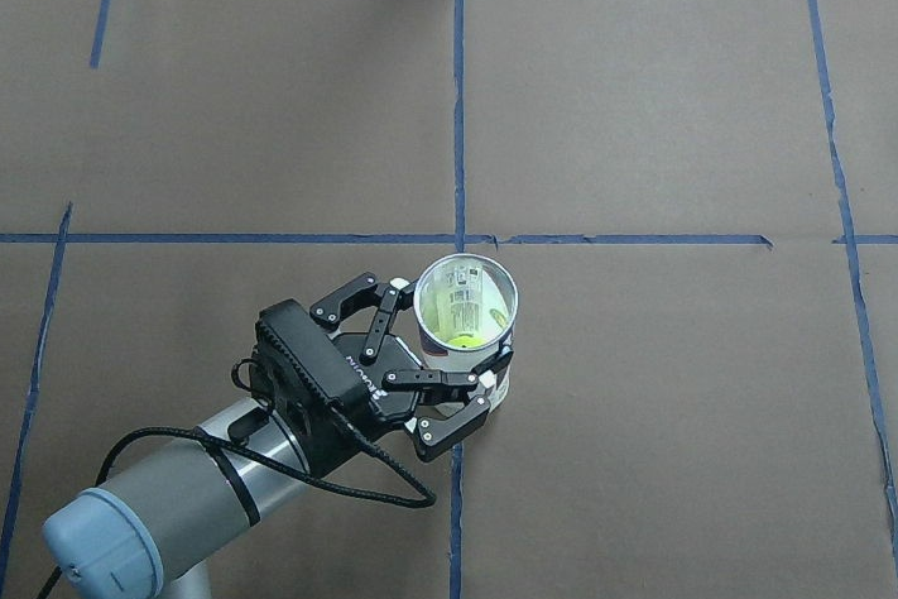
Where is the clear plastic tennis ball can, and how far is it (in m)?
(459, 298), 0.717 m
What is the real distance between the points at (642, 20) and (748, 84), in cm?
13.9
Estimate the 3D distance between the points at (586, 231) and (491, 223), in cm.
9.7
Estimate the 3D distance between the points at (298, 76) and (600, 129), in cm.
33.5
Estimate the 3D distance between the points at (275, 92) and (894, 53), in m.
0.684
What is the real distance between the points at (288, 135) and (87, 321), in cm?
27.9
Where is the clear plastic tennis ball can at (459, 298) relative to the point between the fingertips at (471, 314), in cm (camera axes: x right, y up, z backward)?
-1.1, 1.4, -3.8
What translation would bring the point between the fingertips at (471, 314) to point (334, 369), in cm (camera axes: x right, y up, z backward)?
-8.1, -3.8, 15.0
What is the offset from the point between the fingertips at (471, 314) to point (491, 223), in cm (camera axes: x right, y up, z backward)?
1.9, 10.1, -22.3
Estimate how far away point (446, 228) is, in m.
0.903
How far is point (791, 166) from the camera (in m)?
0.932
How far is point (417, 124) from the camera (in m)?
0.942
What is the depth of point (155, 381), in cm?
84.3
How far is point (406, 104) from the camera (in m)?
0.954
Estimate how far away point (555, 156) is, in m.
0.932
